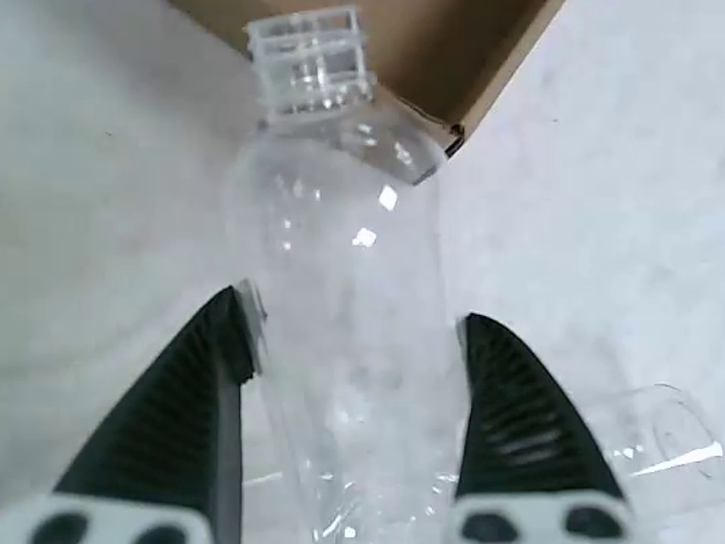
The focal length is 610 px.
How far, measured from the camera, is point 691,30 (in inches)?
10.11

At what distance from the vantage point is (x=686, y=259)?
23.9 cm

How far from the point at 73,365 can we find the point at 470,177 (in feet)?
0.49

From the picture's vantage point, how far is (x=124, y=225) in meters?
0.20

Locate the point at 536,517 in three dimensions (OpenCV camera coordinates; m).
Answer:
(0.022, 0.030, 0.077)

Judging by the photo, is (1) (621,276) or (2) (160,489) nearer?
(2) (160,489)

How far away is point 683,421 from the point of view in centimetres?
22.8

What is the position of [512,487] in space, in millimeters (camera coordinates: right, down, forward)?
(21, 30, 86)

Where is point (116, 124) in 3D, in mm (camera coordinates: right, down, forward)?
(-84, -51, 210)

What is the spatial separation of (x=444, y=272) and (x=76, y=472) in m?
0.15

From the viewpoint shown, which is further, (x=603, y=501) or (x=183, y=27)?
(x=183, y=27)

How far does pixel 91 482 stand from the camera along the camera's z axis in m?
0.08

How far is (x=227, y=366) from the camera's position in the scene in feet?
0.39

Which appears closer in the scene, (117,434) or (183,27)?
(117,434)

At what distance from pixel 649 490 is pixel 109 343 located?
0.636ft

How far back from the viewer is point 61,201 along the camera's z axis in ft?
0.67

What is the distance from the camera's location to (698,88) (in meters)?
0.25

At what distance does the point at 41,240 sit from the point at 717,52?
27.5cm

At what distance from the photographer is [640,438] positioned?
0.22m

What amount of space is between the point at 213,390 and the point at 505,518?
54 millimetres

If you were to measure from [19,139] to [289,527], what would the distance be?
0.510ft
